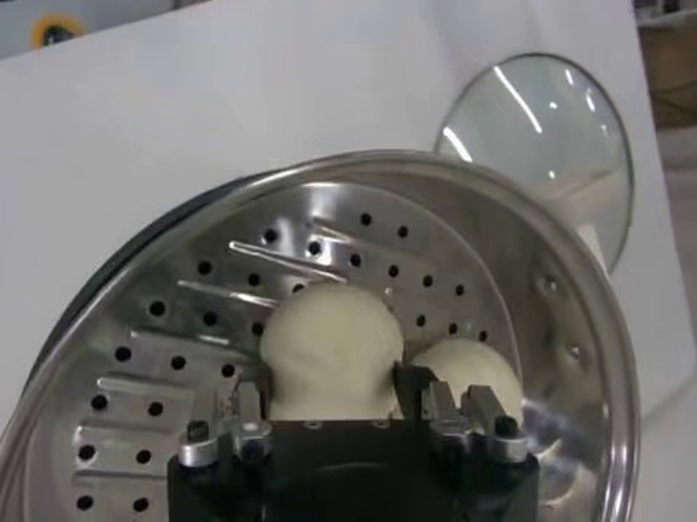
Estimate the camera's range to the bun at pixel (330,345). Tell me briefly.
The bun at pixel (330,345) sits 0.219 meters from the camera.

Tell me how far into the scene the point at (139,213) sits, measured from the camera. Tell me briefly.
The camera depth at the point at (139,213) is 0.337 meters.

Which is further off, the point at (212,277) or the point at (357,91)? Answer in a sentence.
When the point at (212,277) and the point at (357,91) are compared by camera distance, the farther is the point at (357,91).

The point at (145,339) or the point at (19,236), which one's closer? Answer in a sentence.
Checking the point at (19,236) against the point at (145,339), the one with less depth is the point at (145,339).

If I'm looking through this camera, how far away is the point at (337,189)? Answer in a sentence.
The point at (337,189) lies at roughly 0.248 meters from the camera.

